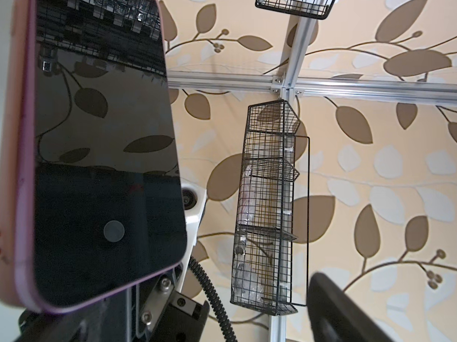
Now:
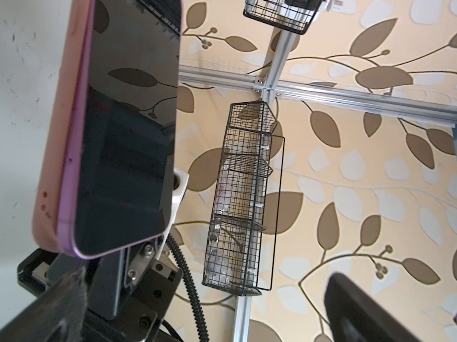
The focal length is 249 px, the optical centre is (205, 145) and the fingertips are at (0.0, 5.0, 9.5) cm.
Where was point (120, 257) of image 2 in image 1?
[127, 301]
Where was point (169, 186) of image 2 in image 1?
[179, 210]
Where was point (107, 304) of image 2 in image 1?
out of view
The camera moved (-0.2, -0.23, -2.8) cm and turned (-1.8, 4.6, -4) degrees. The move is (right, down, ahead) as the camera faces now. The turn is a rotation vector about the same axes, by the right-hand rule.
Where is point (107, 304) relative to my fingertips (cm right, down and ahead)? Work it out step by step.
Same point in image 1: out of view, so can't triangulate
Depth ≈ 15.5 cm
Right of the camera ≈ -6.1 cm
Down from the camera ≈ 9.3 cm
Offset = (right, down, depth) - fingertips = (-6.1, 9.3, 15.5) - (0.0, 5.0, 9.5) = (-6.1, 4.3, 6.0) cm
Would the fingertips close on that exact spot? no
